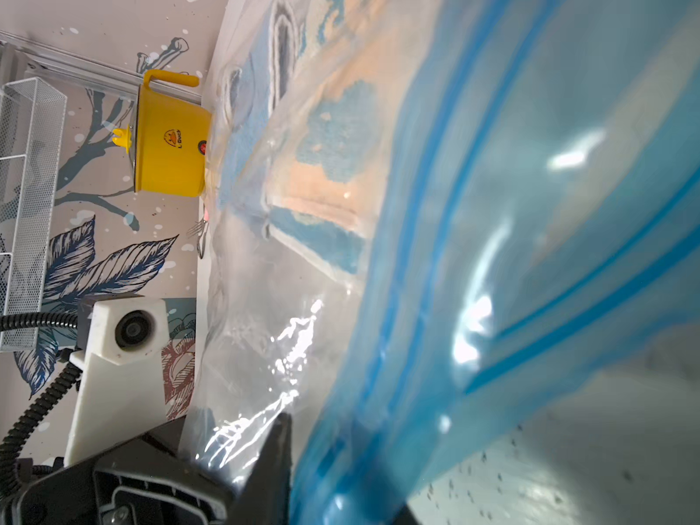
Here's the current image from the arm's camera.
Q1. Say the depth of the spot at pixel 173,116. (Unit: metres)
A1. around 0.464 m

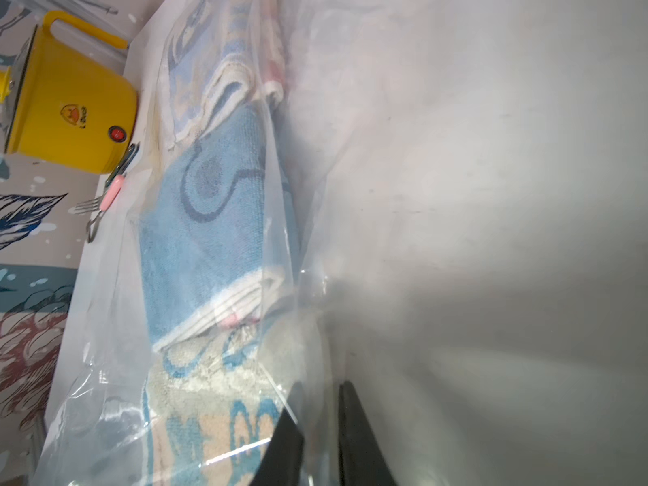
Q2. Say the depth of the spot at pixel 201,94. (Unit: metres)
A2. around 0.208 m

